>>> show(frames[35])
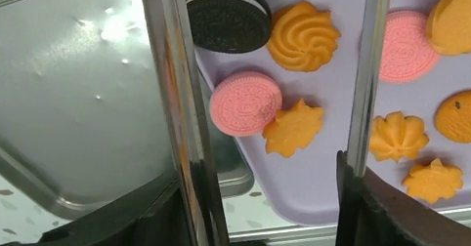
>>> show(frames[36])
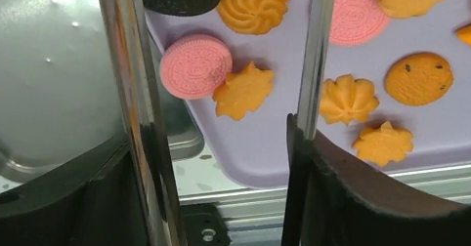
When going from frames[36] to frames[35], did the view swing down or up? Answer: Up.
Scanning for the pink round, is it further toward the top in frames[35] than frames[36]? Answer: No.
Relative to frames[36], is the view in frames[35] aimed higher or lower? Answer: Higher.
